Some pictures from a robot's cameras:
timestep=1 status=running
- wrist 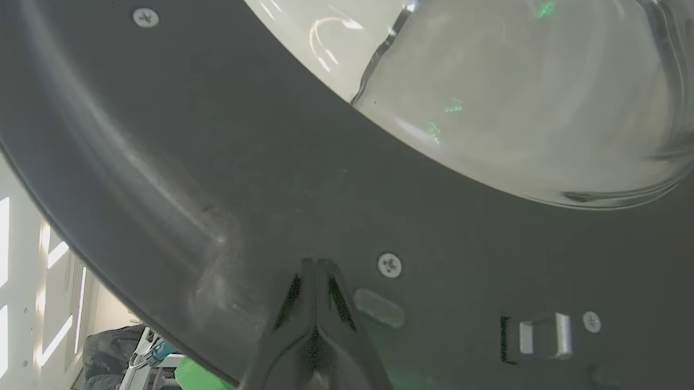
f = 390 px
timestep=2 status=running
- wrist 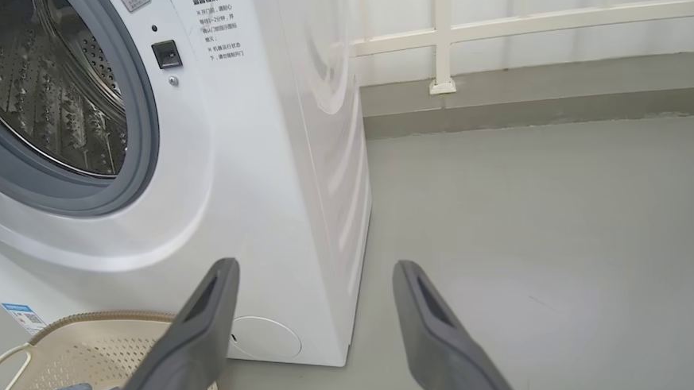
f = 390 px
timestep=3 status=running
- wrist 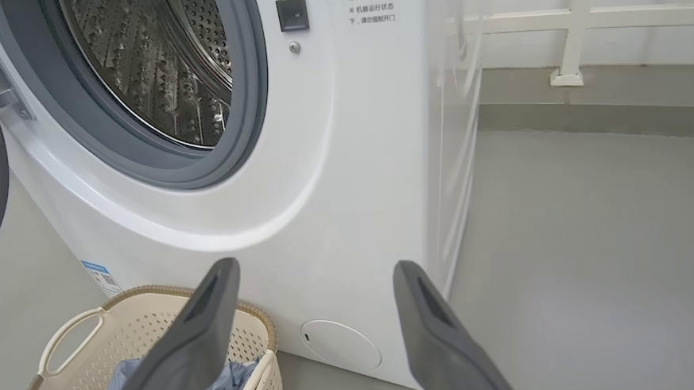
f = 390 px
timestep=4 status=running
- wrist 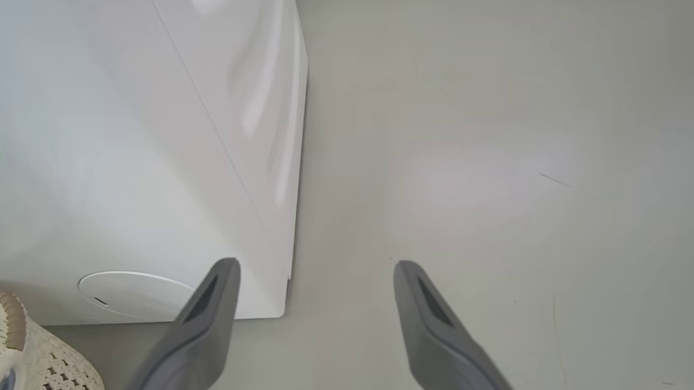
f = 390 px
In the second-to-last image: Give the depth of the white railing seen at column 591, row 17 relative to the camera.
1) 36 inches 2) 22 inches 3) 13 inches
1
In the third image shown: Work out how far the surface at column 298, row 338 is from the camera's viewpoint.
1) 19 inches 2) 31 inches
1
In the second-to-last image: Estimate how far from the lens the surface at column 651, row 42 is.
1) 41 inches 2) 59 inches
1
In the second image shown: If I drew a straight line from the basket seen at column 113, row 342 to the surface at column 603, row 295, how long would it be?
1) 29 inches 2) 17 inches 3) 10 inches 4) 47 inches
1
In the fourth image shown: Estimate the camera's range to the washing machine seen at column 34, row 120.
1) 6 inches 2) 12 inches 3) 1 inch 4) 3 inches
1
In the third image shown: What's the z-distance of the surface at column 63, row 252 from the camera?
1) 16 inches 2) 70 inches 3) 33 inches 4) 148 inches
3
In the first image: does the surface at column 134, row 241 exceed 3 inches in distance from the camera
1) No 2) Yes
2
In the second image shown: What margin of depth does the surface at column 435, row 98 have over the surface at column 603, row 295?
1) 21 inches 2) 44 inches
1
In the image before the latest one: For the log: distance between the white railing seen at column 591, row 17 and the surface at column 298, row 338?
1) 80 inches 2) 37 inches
2
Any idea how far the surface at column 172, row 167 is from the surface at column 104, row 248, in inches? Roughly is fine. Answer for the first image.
1 inch.
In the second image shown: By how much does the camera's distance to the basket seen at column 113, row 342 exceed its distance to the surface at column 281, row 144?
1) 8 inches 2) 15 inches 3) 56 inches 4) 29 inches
1
